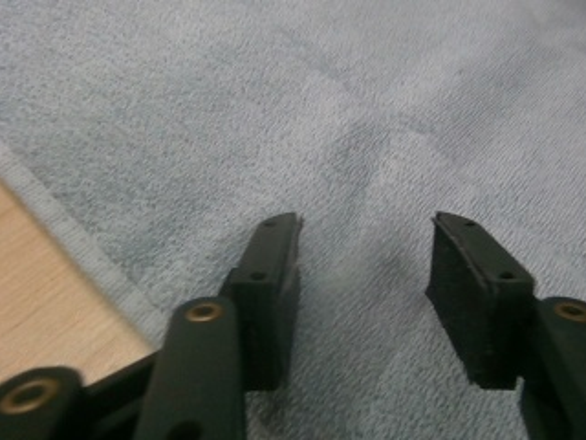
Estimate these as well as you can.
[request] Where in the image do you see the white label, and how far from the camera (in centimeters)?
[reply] I can't see the white label here.
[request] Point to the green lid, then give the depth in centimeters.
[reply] I don't see the green lid anywhere in the frame.
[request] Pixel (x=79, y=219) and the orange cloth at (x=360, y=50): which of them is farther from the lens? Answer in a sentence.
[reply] This photo doesn't show any orange cloth.
